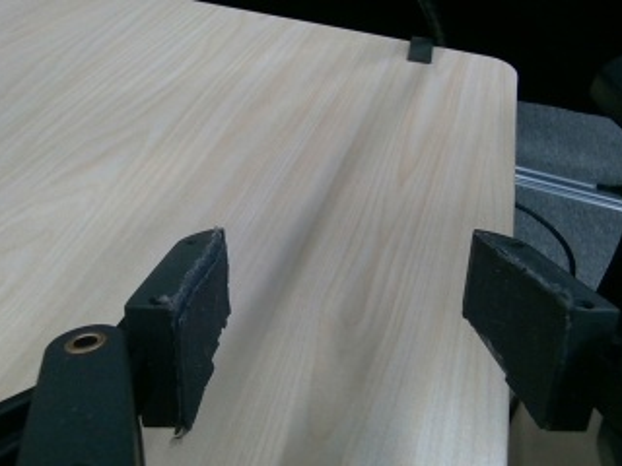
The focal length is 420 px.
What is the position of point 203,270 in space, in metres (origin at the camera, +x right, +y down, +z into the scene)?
(-0.022, 0.008, 0.084)

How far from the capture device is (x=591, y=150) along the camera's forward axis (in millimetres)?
1391

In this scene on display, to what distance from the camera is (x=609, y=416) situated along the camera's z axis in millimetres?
67

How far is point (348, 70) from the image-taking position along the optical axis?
1.132 ft

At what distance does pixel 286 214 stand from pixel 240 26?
9.70 inches

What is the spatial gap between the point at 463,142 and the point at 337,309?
0.537 ft

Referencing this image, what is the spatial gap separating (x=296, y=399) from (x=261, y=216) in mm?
102

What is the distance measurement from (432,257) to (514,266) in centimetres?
13.7

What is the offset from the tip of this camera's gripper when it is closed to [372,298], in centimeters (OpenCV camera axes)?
(1.9, 2.5, 8.9)

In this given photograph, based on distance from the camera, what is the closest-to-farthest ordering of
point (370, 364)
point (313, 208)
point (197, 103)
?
point (370, 364) < point (313, 208) < point (197, 103)

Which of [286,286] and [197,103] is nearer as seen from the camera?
[286,286]

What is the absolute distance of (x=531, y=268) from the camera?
8.1cm

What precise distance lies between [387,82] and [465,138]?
3.34 inches

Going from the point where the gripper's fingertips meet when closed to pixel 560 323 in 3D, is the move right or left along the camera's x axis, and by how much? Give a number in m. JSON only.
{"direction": "right", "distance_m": 0.032}

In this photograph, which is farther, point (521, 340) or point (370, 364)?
point (370, 364)

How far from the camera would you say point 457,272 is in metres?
0.21

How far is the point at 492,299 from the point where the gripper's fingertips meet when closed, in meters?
0.04

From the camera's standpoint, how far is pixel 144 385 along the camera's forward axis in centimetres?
7.1

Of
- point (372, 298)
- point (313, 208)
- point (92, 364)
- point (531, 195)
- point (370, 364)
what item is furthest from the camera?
point (531, 195)

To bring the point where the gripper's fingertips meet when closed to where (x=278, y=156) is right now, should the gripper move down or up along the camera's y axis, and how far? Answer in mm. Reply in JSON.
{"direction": "up", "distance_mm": 55}

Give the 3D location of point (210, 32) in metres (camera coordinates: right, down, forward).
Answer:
(-0.091, -0.183, 0.379)

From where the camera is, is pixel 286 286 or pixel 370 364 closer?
pixel 370 364

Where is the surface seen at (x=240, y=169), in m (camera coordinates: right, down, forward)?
(-0.043, -0.039, 0.257)

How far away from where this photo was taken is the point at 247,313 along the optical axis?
0.632ft

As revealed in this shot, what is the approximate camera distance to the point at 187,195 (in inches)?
9.46

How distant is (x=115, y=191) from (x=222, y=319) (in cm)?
17.6

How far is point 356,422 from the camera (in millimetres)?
164
